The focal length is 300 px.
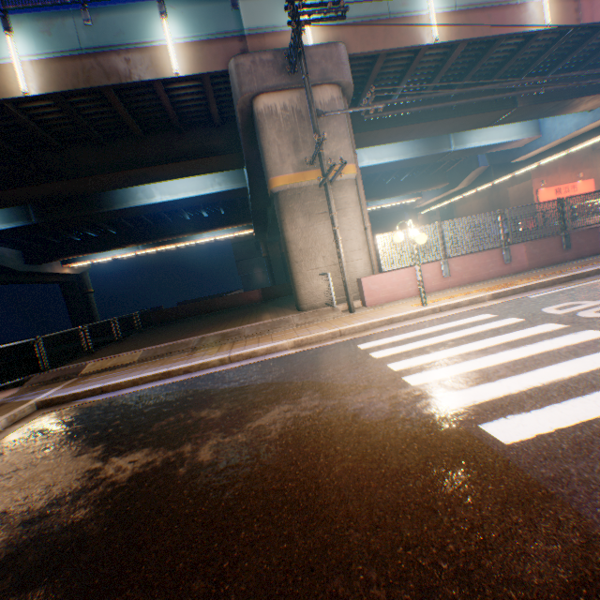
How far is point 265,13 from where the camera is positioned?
431 inches

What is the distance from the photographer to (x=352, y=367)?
5340 millimetres

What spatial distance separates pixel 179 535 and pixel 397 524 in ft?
5.54

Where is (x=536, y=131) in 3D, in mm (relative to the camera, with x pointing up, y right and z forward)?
(12507, 17594, 22297)

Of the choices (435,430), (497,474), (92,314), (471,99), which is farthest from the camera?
(92,314)

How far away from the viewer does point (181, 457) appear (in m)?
3.54

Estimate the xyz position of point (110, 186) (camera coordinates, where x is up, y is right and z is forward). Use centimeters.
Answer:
(575, -958, 1513)

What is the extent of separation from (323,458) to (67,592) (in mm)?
2102

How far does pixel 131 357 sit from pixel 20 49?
11003 millimetres

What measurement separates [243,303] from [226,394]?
49.0 ft

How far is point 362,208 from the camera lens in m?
11.7

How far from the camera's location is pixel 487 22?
12094 millimetres

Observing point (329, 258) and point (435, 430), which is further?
point (329, 258)

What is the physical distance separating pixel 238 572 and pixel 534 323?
242 inches

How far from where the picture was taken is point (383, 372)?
479 centimetres

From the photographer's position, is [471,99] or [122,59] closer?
[122,59]

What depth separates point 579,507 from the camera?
192 centimetres

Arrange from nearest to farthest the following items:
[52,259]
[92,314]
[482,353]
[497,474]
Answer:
[497,474], [482,353], [52,259], [92,314]

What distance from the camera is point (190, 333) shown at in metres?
11.8

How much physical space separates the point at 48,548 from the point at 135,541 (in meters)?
0.83

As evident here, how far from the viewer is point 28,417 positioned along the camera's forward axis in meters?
6.37

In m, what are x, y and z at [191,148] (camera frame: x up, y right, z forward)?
(7.15, -5.12, 14.17)

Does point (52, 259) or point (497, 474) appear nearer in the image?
point (497, 474)
